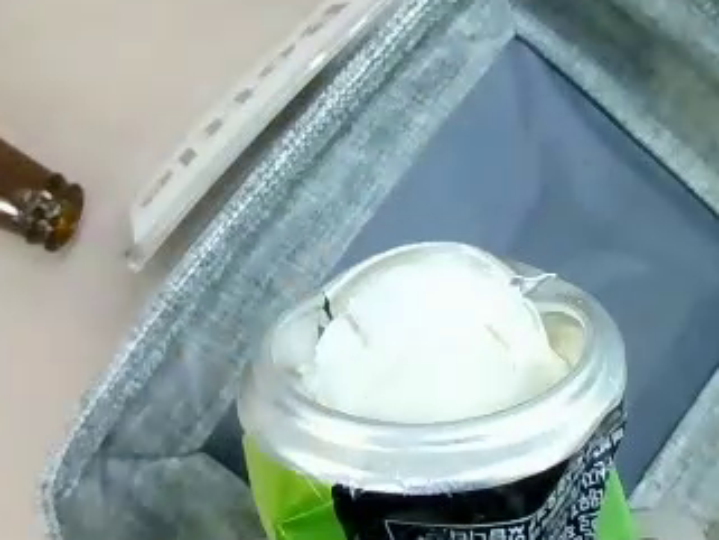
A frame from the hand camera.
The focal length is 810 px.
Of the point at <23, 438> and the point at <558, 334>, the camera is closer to the point at <558, 334>.
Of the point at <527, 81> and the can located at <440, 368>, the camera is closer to the can located at <440, 368>.
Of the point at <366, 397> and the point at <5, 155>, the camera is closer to the point at <366, 397>.
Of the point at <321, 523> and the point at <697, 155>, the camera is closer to the point at <321, 523>.
